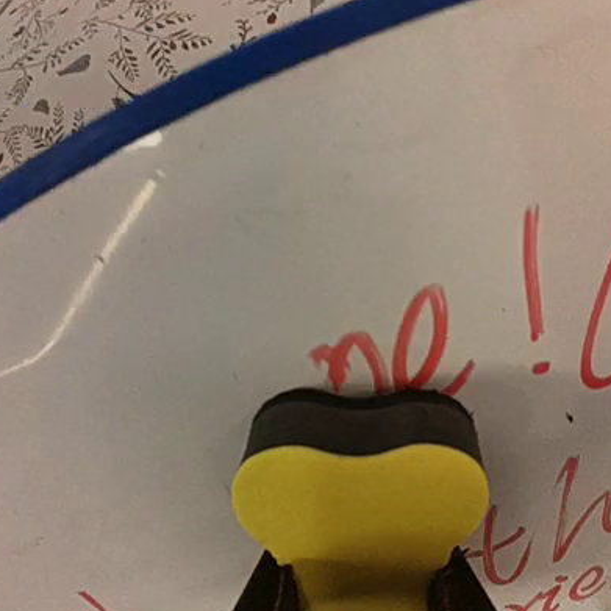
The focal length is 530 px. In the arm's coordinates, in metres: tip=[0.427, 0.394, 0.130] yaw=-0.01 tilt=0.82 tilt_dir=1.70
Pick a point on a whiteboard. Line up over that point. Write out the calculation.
Whiteboard: at (549, 200)
Where the gripper would land: (362, 553)
Gap right in the picture ≈ 0.035 m
Gap up in the picture ≈ 0.052 m
Picture right, in the arm's axes = (cos(yaw), sin(yaw)) = (cos(-0.01), sin(-0.01)) = (1.000, -0.010)
Picture up, in the arm's axes = (-sin(yaw), cos(yaw)) = (0.010, 1.000)
Move = gap right × picture right + gap up × picture up = 0.035 × (1.000, -0.010) + 0.052 × (0.010, 1.000) = (0.036, 0.052) m
Target = tip + move = (0.427, 0.394) + (0.036, 0.052) = (0.463, 0.446) m
Distance to move = √(0.036² + 0.052²) = 0.063 m
Lined up before moving (within 0.02 m)? 0.063 ≥ 0.02, so no
